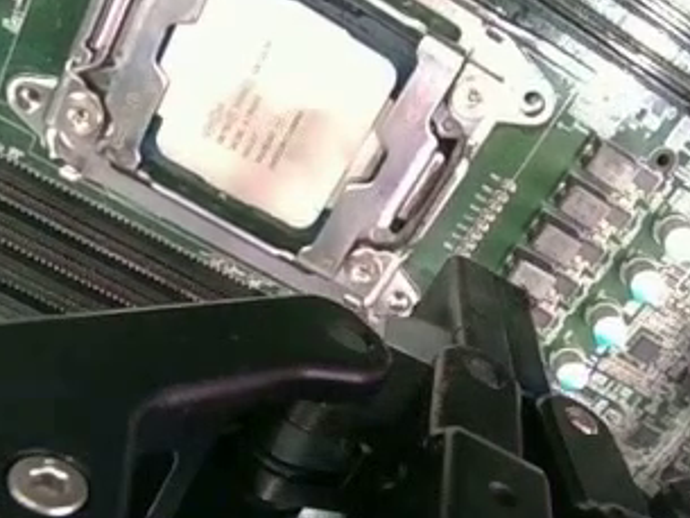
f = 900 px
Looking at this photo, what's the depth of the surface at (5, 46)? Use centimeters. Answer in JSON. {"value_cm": 20.4}
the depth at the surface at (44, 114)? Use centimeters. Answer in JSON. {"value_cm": 20.9}
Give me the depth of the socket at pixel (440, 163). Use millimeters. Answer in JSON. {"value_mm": 199}
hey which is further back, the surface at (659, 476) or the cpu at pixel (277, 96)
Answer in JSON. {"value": "surface at (659, 476)"}
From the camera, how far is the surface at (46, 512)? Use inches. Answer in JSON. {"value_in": 2.7}
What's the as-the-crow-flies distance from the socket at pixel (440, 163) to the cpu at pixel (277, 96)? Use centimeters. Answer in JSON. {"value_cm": 3.8}
